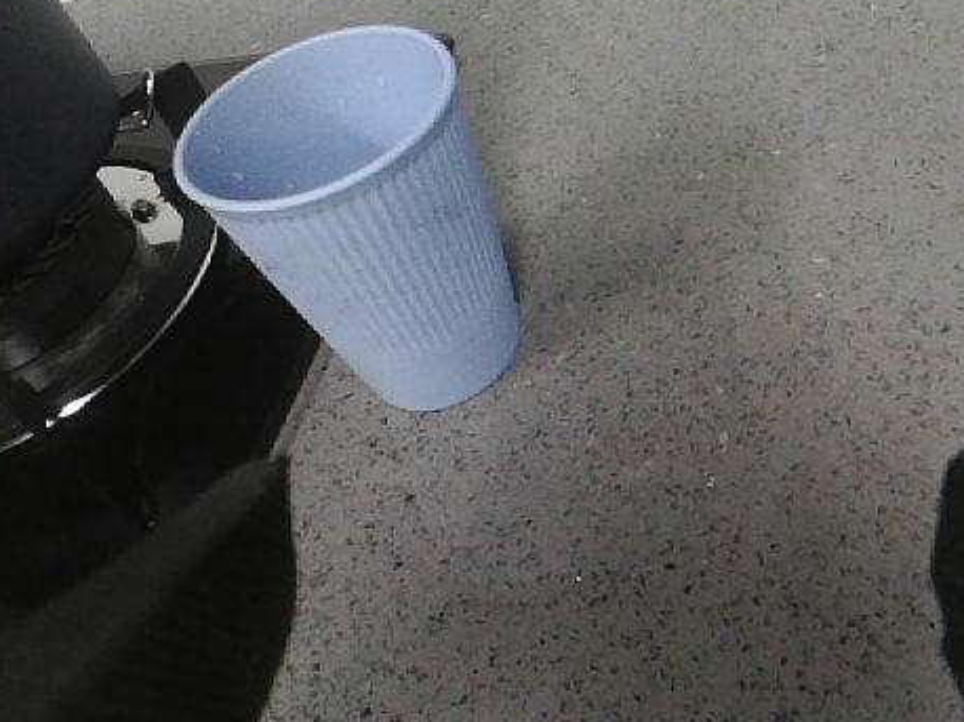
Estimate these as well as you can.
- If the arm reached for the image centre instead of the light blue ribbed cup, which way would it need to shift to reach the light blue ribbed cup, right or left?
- left
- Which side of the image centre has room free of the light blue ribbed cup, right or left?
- right
